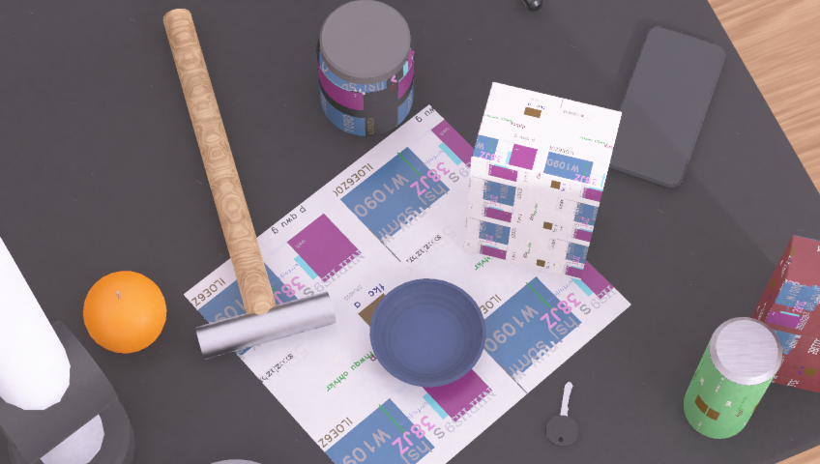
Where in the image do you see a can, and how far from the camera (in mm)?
[732, 377], 1237 mm

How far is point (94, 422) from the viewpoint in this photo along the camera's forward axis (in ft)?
4.19

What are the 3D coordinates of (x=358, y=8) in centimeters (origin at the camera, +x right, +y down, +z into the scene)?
(-4.2, -18.4, 140.2)

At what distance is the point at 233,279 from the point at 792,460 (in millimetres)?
889

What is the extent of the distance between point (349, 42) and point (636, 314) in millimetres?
323

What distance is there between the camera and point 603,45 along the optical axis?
150.6 cm

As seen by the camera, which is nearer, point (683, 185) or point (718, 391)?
point (718, 391)

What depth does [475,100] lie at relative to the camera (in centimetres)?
148.2

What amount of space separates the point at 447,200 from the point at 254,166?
16.6 cm

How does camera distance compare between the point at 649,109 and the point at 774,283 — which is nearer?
the point at 774,283

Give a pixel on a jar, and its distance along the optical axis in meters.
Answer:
(366, 68), 1.378 meters

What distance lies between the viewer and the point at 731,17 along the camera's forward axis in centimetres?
228.2

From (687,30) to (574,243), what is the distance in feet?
0.90

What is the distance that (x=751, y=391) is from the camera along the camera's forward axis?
49.26 inches

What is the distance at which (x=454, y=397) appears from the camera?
1.37m

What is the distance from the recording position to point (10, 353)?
112.1cm

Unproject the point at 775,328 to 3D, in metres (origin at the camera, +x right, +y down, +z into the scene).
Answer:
(0.273, 0.072, 1.279)

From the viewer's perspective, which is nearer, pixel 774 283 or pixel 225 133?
pixel 774 283

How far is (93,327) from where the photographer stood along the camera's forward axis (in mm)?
1342
